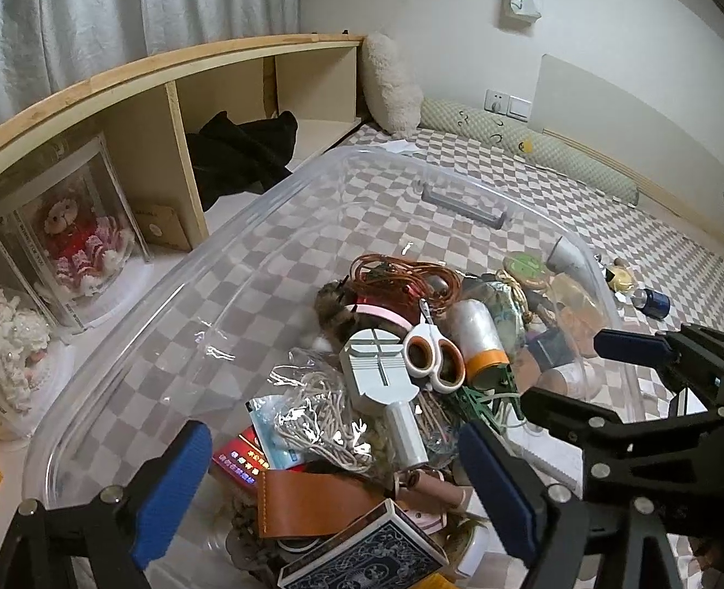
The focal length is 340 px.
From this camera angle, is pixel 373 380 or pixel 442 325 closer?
pixel 373 380

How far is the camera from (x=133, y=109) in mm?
279

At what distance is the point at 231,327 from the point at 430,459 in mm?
271

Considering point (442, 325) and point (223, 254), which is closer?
point (223, 254)

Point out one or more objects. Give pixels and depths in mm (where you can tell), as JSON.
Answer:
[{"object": "card box", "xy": [363, 565], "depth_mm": 143}, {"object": "clear bin", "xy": [128, 340]}, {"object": "brown leather sleeve", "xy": [308, 505], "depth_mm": 178}, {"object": "red packet", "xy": [240, 453], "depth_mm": 205}]

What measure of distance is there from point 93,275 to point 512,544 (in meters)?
0.47

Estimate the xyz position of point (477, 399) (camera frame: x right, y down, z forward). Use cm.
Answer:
(9.6, 8.3, 25.3)

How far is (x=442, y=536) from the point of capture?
0.21 m

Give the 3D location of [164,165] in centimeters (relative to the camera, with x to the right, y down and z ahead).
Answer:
(-23.4, -16.5, 33.7)

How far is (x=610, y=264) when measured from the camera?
23.99 inches

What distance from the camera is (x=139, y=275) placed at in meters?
0.39

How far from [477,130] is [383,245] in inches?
35.40

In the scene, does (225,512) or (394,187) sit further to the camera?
(394,187)

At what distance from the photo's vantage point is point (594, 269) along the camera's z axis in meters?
0.25

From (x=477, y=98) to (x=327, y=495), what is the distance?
129.0 centimetres

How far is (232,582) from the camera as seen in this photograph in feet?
0.61

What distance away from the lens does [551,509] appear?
0.06 metres

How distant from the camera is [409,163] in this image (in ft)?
1.02
